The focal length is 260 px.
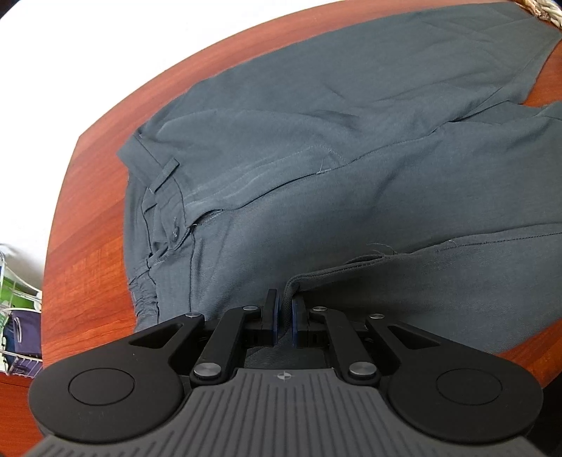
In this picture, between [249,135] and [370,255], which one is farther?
[249,135]

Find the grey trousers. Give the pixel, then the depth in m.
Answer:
(351,169), 0.188 m

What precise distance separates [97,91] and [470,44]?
2.478ft

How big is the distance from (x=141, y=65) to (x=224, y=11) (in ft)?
0.72

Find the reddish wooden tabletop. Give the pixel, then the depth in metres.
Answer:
(88,246), 0.300 metres

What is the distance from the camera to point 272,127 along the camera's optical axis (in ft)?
0.73

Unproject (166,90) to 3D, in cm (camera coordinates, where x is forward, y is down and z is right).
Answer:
(40.7, -26.9, -22.6)

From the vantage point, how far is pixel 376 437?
3.8cm

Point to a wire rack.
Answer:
(18, 316)

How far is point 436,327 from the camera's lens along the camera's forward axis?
134 millimetres

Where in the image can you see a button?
[175,236]

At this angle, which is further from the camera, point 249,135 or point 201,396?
point 249,135

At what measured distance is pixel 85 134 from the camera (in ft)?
1.62

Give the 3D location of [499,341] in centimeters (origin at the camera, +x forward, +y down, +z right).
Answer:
(11.5, 6.9, 13.5)

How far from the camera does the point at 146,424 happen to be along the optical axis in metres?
0.04

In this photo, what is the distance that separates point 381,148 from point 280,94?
5.46 inches

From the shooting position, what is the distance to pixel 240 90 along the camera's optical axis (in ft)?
0.90

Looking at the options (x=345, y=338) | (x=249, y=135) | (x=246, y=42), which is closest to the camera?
(x=345, y=338)

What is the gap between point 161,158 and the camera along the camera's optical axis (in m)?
0.26

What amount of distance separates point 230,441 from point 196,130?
27.3 cm

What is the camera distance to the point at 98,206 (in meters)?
0.33
